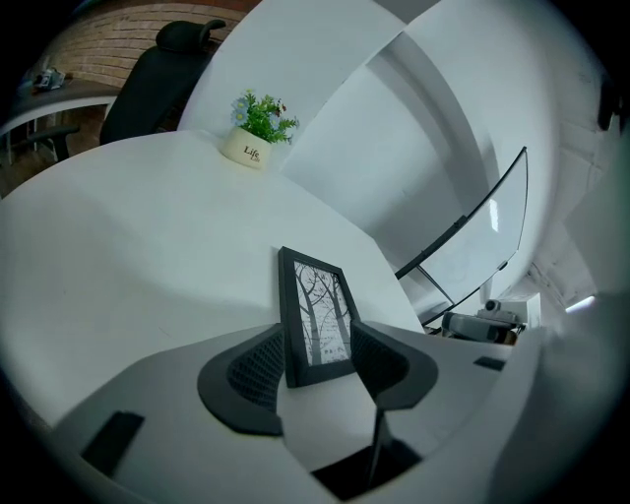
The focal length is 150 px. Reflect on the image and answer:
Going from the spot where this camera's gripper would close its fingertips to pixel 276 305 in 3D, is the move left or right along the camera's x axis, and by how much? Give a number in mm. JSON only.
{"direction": "left", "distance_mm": 48}

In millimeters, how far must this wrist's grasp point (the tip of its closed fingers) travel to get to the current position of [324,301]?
70

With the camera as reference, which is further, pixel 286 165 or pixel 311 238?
pixel 286 165

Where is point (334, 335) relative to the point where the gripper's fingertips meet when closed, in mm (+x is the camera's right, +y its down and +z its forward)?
(11, 39, 41)

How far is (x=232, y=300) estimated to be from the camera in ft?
0.374

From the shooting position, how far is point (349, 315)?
0.626 ft

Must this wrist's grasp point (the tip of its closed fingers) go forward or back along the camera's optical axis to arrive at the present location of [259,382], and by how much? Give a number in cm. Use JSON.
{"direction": "back", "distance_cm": 5.2}

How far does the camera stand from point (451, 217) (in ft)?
2.686

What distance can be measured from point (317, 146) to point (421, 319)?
2.720 metres

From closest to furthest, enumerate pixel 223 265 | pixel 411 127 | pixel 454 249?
1. pixel 223 265
2. pixel 411 127
3. pixel 454 249

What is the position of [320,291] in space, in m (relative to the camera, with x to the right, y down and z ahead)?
(0.004, 0.052, 0.187)

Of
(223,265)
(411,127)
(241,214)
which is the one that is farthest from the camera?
(411,127)

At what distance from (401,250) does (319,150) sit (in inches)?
33.14

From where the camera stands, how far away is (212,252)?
129mm

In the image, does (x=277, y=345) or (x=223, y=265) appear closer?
(x=277, y=345)

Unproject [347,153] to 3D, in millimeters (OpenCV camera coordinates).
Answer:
(136, -435, 578)

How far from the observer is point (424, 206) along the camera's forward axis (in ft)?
2.511

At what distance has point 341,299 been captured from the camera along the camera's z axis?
0.661 ft

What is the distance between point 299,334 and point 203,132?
0.572 meters

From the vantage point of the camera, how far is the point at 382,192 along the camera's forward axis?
70.7 centimetres

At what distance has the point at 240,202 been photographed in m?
0.213

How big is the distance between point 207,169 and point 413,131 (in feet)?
2.716

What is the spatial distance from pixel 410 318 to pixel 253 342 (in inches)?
16.77

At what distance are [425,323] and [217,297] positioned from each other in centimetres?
199.9

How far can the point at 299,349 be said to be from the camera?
4.48 inches

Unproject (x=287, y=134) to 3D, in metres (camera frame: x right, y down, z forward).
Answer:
(-0.074, -0.298, 0.316)

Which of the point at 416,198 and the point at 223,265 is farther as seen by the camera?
the point at 416,198
